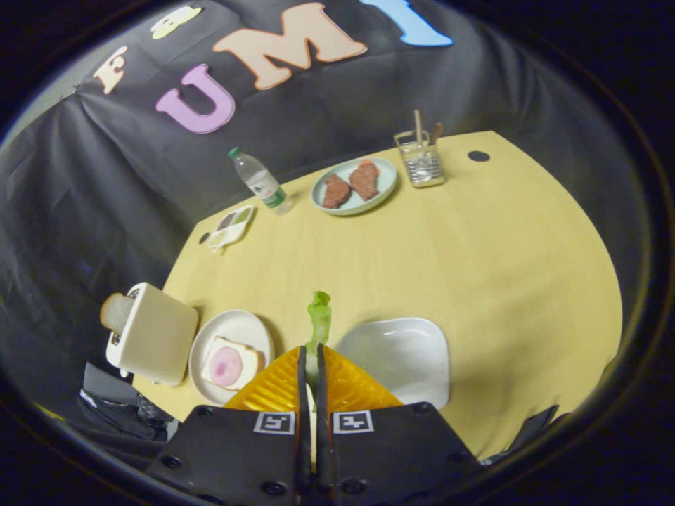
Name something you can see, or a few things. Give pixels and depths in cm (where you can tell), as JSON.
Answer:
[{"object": "leafy greens", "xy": [319, 316]}, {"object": "toaster", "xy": [155, 334], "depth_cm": 33.0}, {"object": "white square tray", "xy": [405, 358], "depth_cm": 25.9}, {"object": "bread slice", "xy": [245, 368], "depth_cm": 31.6}, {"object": "round plate", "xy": [239, 331], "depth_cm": 38.5}]

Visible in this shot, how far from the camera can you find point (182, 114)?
54.9 cm

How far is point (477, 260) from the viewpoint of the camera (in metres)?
0.32

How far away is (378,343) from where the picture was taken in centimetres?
28.8

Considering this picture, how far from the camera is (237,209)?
73.5 centimetres

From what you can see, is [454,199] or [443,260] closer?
[443,260]

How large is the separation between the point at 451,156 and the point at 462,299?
0.47 metres

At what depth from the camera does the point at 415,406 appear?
66 mm

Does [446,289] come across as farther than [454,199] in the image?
No

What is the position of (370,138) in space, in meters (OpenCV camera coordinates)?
(0.121, -0.440, 0.683)

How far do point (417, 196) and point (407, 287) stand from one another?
246 millimetres

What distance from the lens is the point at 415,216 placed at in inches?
16.83

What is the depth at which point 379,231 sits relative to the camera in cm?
43.8

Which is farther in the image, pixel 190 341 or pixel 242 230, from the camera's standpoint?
pixel 242 230

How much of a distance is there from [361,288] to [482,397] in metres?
0.27

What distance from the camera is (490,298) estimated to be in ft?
0.88

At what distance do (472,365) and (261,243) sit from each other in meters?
0.54

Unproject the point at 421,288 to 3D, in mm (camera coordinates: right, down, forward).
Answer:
(126, 59, 325)
